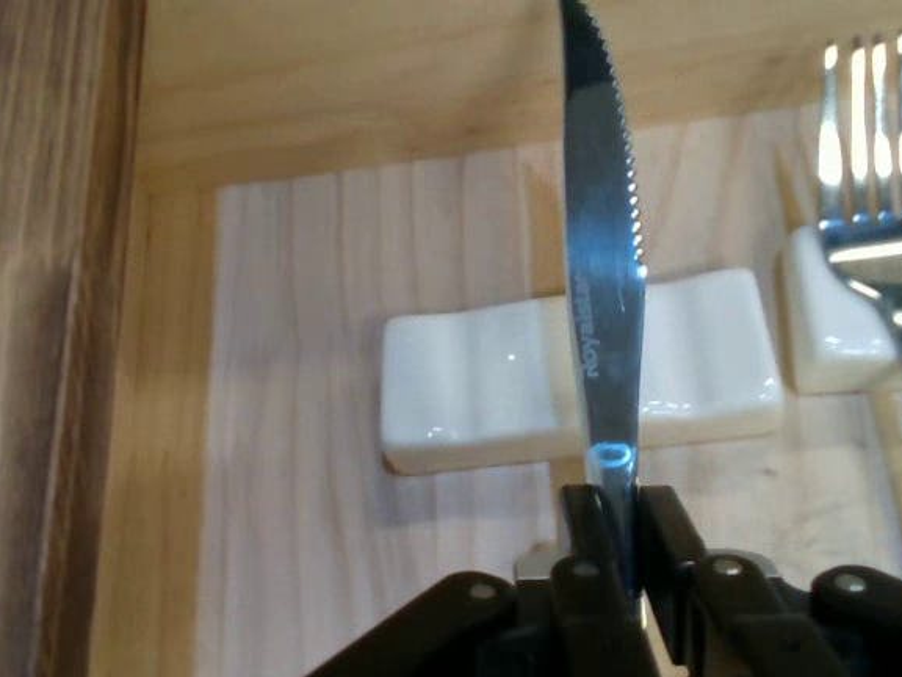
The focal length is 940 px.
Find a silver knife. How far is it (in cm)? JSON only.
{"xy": [598, 267], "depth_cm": 18.0}
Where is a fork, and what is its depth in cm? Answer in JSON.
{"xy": [876, 174], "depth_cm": 24.7}
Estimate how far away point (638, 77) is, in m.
0.273
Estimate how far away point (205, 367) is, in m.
0.300
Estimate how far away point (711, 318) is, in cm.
25.2
